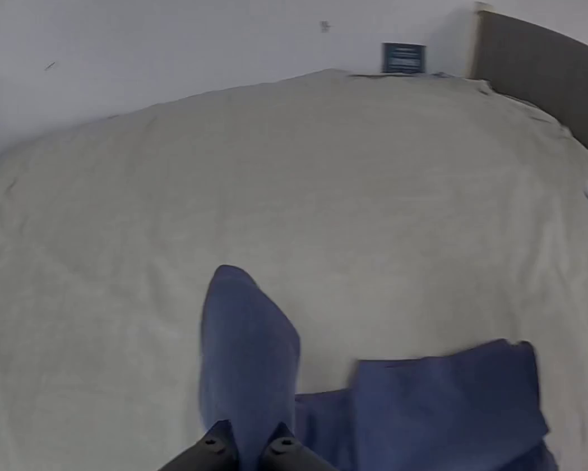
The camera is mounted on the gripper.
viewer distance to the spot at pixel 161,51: 36.5in
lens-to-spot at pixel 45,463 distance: 7.3in
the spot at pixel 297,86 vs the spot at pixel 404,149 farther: The spot at pixel 297,86
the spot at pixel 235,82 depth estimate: 41.5in
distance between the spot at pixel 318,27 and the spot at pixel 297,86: 11.2in
